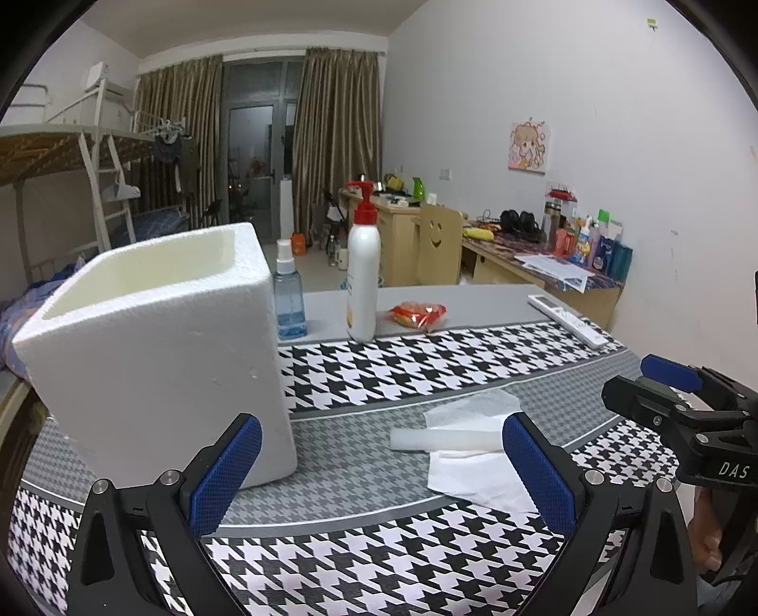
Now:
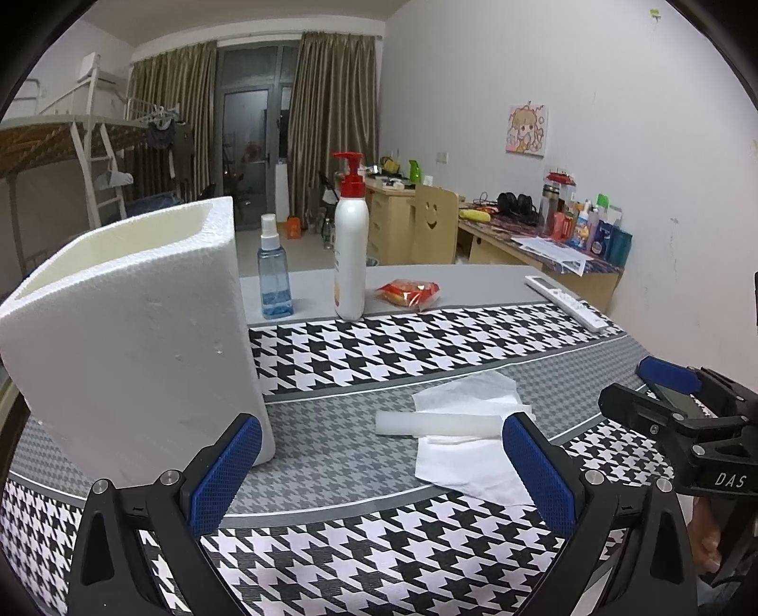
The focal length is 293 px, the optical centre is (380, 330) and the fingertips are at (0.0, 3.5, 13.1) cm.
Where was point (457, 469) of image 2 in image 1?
[466, 480]
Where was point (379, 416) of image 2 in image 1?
[393, 432]
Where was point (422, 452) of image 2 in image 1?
[433, 465]
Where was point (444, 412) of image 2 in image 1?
[453, 429]
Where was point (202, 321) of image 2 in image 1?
[239, 349]
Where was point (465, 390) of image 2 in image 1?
[473, 408]
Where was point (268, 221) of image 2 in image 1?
[283, 246]
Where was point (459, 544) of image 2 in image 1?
[469, 548]
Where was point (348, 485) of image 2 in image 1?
[366, 496]
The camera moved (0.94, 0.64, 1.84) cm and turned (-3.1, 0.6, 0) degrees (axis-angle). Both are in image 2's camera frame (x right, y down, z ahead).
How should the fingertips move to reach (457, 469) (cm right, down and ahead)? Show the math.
In image 1: (466, 480)
Lens distortion: too large to triangulate
Depth by eye ≈ 19.0 cm
Right of the camera ≈ 5.5 cm
Down from the camera ≈ 10.1 cm
Offset = (right, down, depth) − fingertips = (5.5, 10.1, 19.0) − (0.0, 3.5, 13.1) = (5.5, 6.6, 5.9) cm
Between the fingers? no
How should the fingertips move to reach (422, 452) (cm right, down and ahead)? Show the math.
In image 1: (433, 465)
Lens distortion: small
Corrected for the turn = (433, 465) rotated by (3.1, -0.6, 0) degrees = (429, 446)
Parallax in x = 429 − 422 = 7 px, too small to triangulate
Depth by eye ≈ 20.1 cm
Right of the camera ≈ 3.1 cm
Down from the camera ≈ 9.0 cm
Offset = (right, down, depth) − fingertips = (3.1, 9.0, 20.1) − (0.0, 3.5, 13.1) = (3.1, 5.5, 7.0) cm
Between the fingers? no
